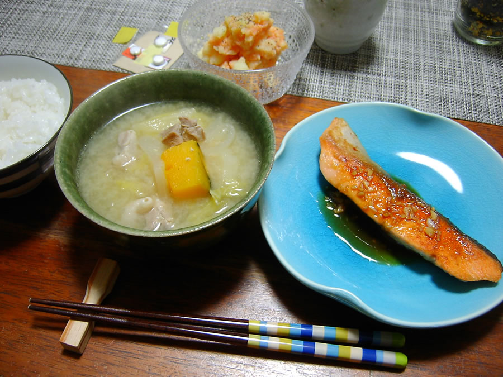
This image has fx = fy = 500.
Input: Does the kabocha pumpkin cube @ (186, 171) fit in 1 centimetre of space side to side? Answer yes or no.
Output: no
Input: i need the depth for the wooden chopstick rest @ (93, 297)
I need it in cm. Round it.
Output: 30 centimetres
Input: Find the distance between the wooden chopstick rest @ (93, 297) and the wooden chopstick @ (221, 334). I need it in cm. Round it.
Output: 8 centimetres
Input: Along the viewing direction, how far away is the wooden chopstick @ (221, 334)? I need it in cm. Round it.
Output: 29 centimetres
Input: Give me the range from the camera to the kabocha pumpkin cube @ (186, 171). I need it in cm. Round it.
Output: 31 centimetres
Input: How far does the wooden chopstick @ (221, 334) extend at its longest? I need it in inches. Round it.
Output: 9 inches
